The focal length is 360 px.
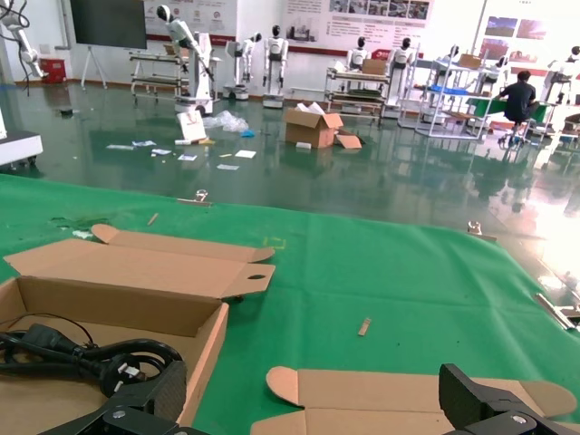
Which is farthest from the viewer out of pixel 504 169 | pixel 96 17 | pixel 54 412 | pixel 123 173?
pixel 96 17

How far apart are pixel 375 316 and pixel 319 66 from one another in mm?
5692

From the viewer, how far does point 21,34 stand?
8.407 ft

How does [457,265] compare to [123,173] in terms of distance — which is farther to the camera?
[123,173]

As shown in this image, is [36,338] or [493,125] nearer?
[36,338]

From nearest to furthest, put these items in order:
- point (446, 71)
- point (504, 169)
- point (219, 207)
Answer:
point (219, 207)
point (504, 169)
point (446, 71)

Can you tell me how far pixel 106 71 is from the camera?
571.3 cm

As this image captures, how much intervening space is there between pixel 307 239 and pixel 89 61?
258.58 inches

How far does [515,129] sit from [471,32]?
1.512 meters

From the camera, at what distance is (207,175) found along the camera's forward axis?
3.250m

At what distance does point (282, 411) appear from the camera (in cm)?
32.8

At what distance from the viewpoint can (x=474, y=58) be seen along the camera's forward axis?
187.92 inches

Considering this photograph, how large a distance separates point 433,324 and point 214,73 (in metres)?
6.013

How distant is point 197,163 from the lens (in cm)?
348.4

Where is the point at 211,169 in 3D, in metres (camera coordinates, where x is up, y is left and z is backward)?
(0.475, 0.762, -3.372)

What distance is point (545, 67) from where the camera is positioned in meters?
4.741

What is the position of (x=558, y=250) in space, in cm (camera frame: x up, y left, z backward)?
(-22.1, -192.9, -253.8)

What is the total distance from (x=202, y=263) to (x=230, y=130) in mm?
4296

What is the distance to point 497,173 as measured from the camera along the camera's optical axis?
402.1 centimetres

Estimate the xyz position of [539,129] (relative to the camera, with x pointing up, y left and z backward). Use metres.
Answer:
(1.254, -3.419, -4.846)

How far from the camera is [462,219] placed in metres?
2.929

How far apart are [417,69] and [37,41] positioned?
5731 millimetres

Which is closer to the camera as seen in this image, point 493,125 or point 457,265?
point 457,265
